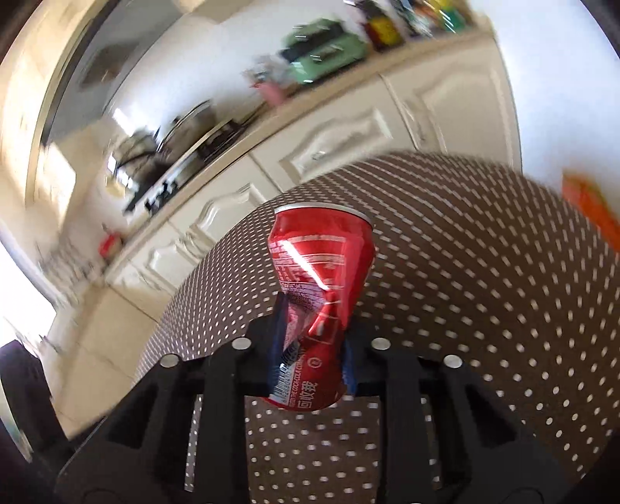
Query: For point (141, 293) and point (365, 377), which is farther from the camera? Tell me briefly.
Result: Probably point (141, 293).
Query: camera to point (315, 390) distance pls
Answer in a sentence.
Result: It's 86 millimeters away.
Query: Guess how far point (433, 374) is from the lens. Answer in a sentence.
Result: The depth is 63 millimeters.
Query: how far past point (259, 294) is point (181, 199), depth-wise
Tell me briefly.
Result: Something like 448 millimeters.
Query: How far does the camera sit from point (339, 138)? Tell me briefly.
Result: Somewhere near 584 millimeters.
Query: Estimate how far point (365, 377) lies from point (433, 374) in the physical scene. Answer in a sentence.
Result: That's roughly 24 millimeters.
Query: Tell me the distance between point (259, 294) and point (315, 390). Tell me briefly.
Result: About 161 millimeters apart.
